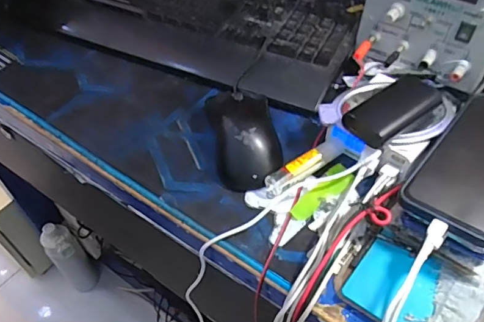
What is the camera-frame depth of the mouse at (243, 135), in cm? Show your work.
Edge pixels: (234, 90), (257, 189)
True span across the view ≈ 10.3 cm
Apparent span = √((257 − 234)² + (189 − 90)²) = 102 px
Focal length ≈ 430 px
Distance from the camera = focal length × true span / apparent span = 430 × 10.3 / 102 = 43.4 cm
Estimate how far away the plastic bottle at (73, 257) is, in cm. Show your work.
Edge pixels: (45, 224), (93, 289)
True span across the view ≈ 21.3 cm
Apparent span = √((93 − 45)² + (289 − 224)²) = 81 px
Distance from the camera = focal length × true span / apparent span = 430 × 21.3 / 81 = 113.1 cm
